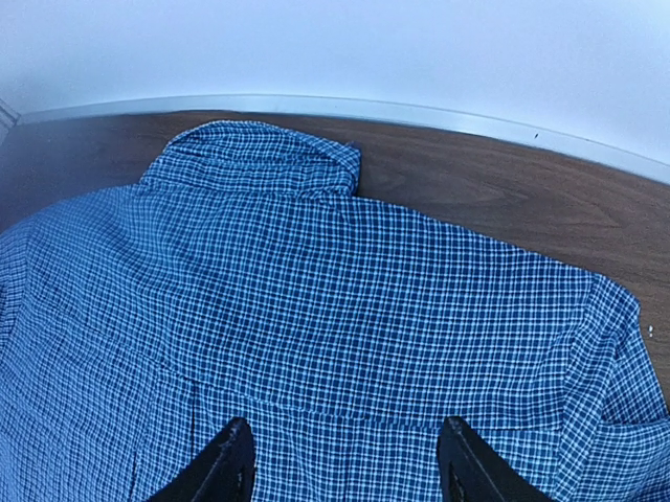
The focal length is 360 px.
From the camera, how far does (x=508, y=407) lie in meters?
0.18

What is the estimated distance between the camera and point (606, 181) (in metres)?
0.23

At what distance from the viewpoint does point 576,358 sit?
0.611 feet

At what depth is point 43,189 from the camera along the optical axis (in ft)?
1.08

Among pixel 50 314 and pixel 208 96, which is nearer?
pixel 50 314

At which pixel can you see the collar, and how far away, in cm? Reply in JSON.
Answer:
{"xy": [262, 157], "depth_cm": 27.2}

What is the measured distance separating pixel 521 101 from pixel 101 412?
1.402ft

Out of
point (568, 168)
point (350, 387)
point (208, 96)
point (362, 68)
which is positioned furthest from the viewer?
point (208, 96)

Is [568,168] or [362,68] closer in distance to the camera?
[568,168]

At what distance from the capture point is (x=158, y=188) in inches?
10.37

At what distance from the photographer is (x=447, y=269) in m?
0.22

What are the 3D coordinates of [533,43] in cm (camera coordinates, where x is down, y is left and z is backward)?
(-14.3, -13.5, -19.3)

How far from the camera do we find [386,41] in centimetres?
23.4

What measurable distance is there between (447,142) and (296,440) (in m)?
0.24

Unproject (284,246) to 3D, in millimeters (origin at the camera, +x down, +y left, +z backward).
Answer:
(-2, 38, -238)

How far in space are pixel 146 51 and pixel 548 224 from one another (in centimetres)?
39.5

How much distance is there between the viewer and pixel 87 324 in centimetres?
24.8

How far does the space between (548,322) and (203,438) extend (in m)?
0.24
